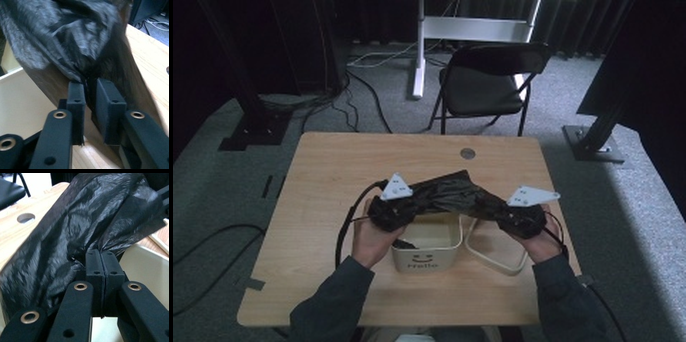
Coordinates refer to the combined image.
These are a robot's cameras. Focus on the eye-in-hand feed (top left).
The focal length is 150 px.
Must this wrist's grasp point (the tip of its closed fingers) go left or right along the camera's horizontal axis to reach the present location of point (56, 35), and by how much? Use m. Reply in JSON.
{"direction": "left", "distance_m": 0.020}

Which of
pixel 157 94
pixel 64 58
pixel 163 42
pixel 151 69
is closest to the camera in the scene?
pixel 64 58

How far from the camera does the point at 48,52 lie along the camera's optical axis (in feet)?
0.33

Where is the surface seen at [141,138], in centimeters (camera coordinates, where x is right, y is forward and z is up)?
(2.0, 5.4, -1.9)

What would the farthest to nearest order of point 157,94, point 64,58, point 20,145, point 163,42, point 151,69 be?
point 163,42 > point 151,69 > point 157,94 > point 64,58 > point 20,145

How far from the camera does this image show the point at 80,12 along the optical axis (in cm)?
11.3

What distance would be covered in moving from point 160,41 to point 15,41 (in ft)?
5.90

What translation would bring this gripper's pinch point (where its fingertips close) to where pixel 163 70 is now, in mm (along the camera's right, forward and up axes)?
(184, 259, 39)

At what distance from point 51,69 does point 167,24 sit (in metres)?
2.13

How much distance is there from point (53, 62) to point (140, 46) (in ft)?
1.24

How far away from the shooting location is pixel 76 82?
3.93 inches

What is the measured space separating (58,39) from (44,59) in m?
0.02

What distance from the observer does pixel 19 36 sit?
109mm

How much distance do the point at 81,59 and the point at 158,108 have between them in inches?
9.86

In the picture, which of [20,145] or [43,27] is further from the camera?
[43,27]

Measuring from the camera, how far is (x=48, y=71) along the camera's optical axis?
0.11 meters

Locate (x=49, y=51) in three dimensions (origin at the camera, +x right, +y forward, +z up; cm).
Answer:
(-2.4, 10.2, 2.3)

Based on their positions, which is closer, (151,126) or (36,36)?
(151,126)

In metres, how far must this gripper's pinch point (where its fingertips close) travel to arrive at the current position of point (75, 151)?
0.15

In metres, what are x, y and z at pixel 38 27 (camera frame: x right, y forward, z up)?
(-0.032, 0.105, 0.040)

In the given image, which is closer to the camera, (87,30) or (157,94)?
(87,30)

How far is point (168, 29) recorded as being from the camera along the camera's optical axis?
1813 millimetres

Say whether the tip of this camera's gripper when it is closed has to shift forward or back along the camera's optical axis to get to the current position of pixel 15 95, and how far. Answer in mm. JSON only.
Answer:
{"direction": "forward", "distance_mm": 25}

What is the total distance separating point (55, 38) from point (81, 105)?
0.174 ft

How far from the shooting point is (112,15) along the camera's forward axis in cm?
10.7

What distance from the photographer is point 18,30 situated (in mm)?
110

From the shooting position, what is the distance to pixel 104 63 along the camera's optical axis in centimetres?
10.9
